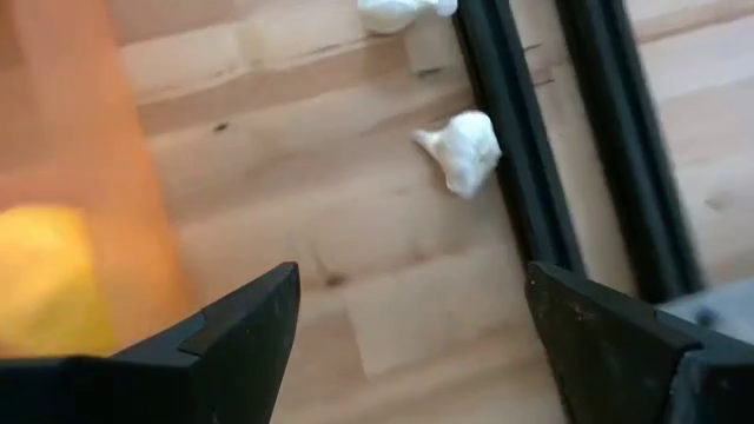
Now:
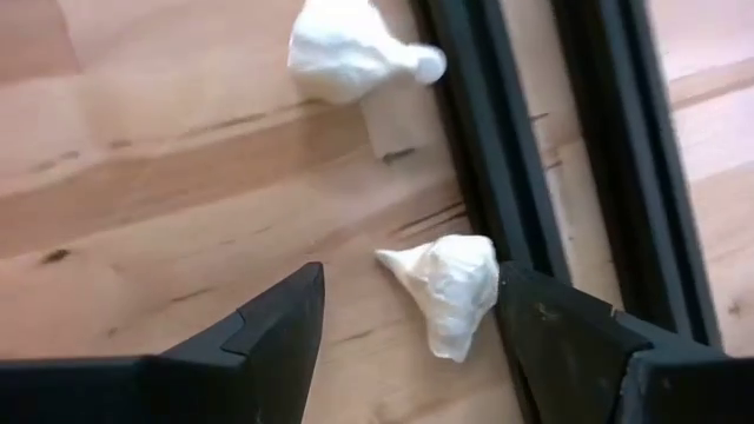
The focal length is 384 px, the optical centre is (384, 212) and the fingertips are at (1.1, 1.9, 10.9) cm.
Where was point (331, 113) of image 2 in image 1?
[383, 44]
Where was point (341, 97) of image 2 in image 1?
[389, 26]
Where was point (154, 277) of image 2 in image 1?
[275, 142]
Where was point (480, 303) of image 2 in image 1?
[481, 154]
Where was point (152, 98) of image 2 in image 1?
[276, 34]
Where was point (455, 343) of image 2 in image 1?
[463, 180]
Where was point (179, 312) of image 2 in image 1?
[288, 165]
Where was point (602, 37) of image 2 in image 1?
out of view
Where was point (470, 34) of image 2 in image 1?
out of view
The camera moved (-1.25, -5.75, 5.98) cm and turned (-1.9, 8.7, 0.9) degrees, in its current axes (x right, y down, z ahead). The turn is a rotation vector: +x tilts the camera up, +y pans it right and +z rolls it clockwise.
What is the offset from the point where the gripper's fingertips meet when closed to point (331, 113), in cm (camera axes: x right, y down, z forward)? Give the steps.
Same point in image 1: (383, 44)
Lens distortion: small
Corrected for the turn = (383, 44) rotated by (1.9, -8.7, -0.9) degrees = (321, 27)
Shift in y = 27 - 113 = -86 px
Pixels from centre = 27 - 212 = -185 px
Depth = (focal length * move down - pixels from centre * move ahead) / shift = (384 * (-5.75) - (-185) * 5.98) / (-86) = (-2208 - (-1106.3)) / (-86) = -1101.7 / (-86) = 12.8 cm
Right of the camera = (x - centre x) * depth / focal length = (331 - 384) * 12.8 / 384 = -1.8 cm
Down from the camera = (y - centre y) * depth / focal length = (113 - 212) * 12.8 / 384 = -3.3 cm
Offset = (right, down, depth) - fingertips = (-1.8, -3.3, 12.8) - (1.1, 1.9, 10.9) = (-2.9, -5.2, 1.9) cm
Between the fingers? no
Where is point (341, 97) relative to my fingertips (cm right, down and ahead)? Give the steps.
Same point in image 1: (389, 26)
Lens distortion: small
Corrected for the turn = (389, 26) rotated by (1.9, -8.7, -0.9) degrees = (327, 8)
Shift in y = 8 - 97 = -89 px
Pixels from centre = 8 - 212 = -204 px
Depth = (focal length * move down - pixels from centre * move ahead) / shift = (384 * (-5.75) - (-204) * 5.98) / (-89) = (-2208 - (-1219.92)) / (-89) = -988.08 / (-89) = 11.1 cm
Right of the camera = (x - centre x) * depth / focal length = (341 - 384) * 11.1 / 384 = -1.2 cm
Down from the camera = (y - centre y) * depth / focal length = (97 - 212) * 11.1 / 384 = -3.3 cm
Offset = (right, down, depth) - fingertips = (-1.2, -3.3, 11.1) - (1.1, 1.9, 10.9) = (-2.3, -5.2, 0.2) cm
Between the fingers? no
